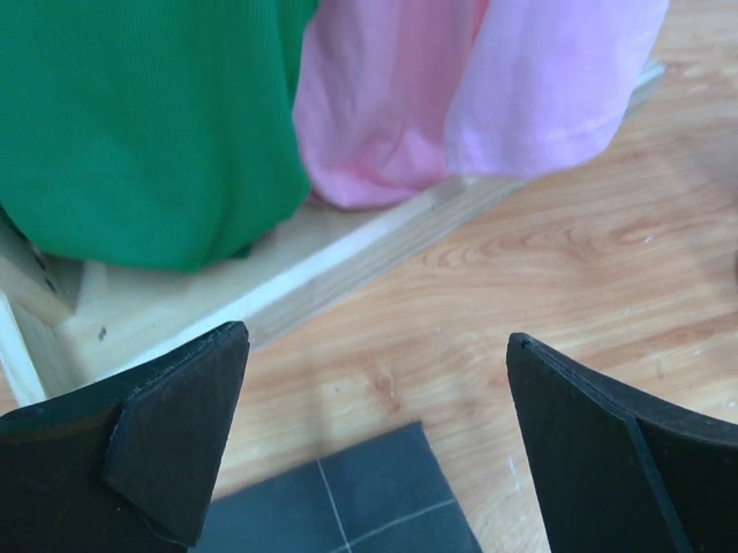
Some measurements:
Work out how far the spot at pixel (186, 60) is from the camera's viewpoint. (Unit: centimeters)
18 centimeters

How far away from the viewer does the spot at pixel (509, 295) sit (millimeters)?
350 millimeters

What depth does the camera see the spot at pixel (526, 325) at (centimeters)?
34 centimeters

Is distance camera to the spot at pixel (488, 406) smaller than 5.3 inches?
no

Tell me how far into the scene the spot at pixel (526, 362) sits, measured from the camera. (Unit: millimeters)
130 millimeters

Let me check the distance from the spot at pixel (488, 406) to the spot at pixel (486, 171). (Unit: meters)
0.16 meters

